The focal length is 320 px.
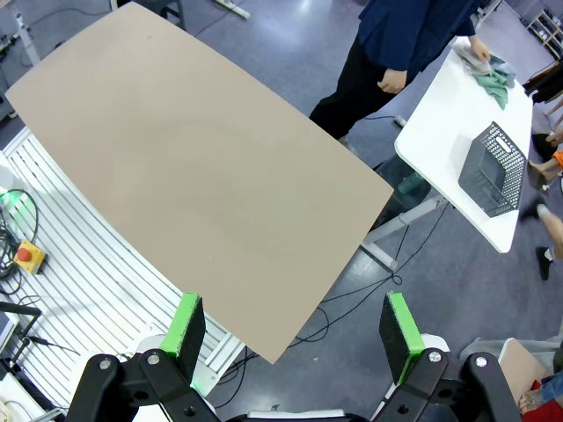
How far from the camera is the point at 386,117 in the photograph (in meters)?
2.186

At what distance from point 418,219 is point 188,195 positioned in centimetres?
164.5

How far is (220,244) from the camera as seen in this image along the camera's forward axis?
745 millimetres

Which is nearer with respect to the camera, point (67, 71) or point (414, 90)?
point (67, 71)

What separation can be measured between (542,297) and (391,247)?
172.4 cm

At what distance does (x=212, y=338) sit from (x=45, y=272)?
533mm

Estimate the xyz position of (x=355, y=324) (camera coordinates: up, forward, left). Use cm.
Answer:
(-59.2, 167.2, -40.5)

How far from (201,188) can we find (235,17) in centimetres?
210.2

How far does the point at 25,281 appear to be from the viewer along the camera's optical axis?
71.0 centimetres

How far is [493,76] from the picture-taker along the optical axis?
1.246 m

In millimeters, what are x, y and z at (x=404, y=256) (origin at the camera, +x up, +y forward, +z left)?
(-236, 1863, -749)

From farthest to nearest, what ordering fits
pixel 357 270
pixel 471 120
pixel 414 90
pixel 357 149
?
1. pixel 414 90
2. pixel 357 149
3. pixel 357 270
4. pixel 471 120

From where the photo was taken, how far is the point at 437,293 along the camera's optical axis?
6.041ft

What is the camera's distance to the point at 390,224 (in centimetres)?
146.3

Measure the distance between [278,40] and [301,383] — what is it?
7.646ft

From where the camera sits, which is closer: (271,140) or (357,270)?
(271,140)

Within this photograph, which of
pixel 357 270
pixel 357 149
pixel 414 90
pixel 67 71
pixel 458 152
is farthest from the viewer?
pixel 414 90

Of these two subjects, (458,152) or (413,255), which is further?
(413,255)

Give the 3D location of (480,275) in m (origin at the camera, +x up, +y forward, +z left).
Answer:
(-0.415, 1.966, -1.425)

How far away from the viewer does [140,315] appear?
2.547ft

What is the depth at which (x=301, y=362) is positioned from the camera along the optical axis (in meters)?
1.553

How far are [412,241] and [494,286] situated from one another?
844mm

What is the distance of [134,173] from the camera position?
748 millimetres
